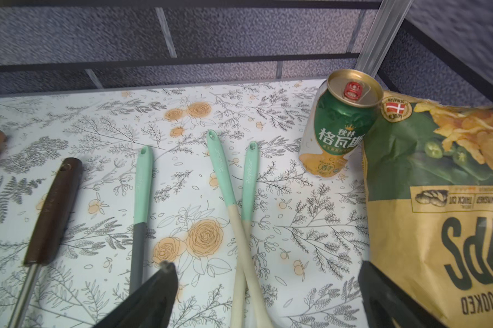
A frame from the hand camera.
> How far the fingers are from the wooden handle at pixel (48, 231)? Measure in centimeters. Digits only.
23.9
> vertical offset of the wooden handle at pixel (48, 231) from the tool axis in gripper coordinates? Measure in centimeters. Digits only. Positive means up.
-5.0
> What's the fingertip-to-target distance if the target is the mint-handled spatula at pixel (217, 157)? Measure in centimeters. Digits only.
16.4
